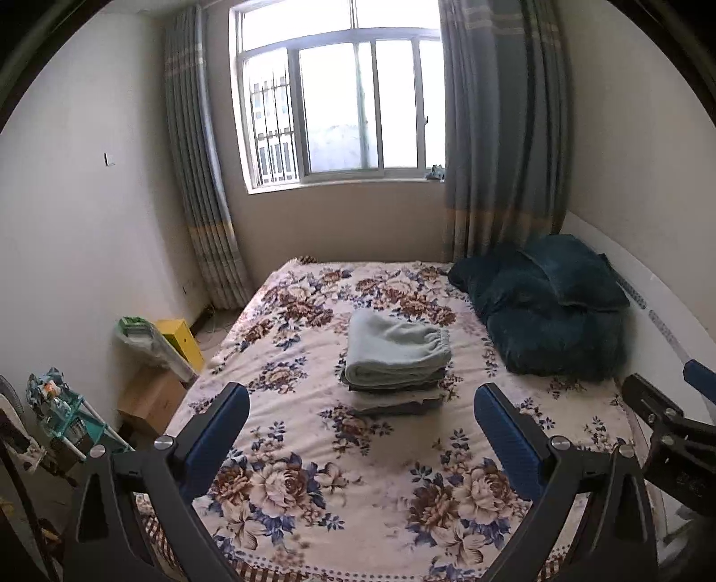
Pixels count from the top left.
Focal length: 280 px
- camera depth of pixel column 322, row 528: 51.8cm
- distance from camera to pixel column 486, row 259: 132.6cm
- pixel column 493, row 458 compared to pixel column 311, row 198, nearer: pixel column 493, row 458
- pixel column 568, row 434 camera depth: 62.7cm
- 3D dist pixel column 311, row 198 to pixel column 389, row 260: 71.0cm
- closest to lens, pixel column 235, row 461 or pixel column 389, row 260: pixel column 235, row 461
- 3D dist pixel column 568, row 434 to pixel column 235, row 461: 108.0cm
